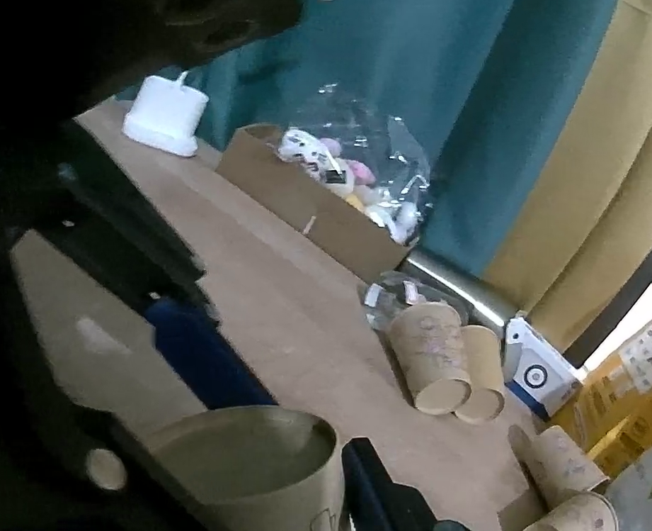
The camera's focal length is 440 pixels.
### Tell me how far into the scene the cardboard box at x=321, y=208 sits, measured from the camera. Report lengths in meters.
0.511

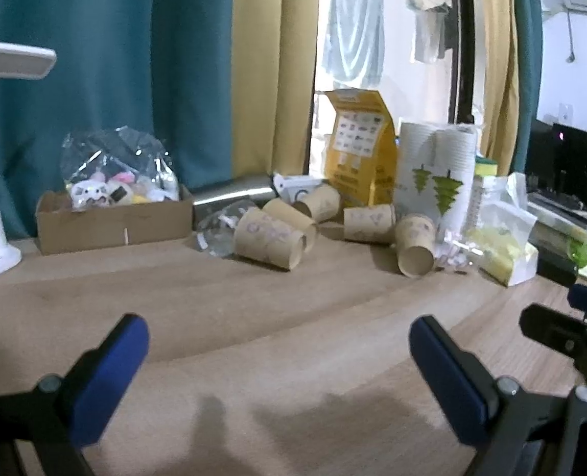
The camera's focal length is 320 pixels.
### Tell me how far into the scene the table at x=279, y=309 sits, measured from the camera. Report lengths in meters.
0.336

